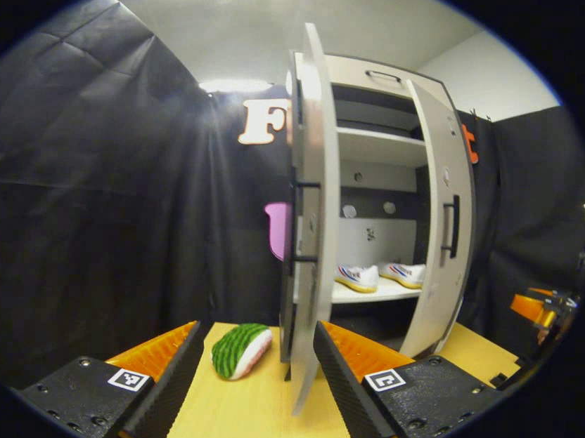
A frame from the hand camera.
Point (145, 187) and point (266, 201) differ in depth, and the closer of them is point (145, 187).
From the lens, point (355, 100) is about 57.8 cm away.
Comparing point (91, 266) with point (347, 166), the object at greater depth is point (347, 166).
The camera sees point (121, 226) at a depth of 45.4 cm.
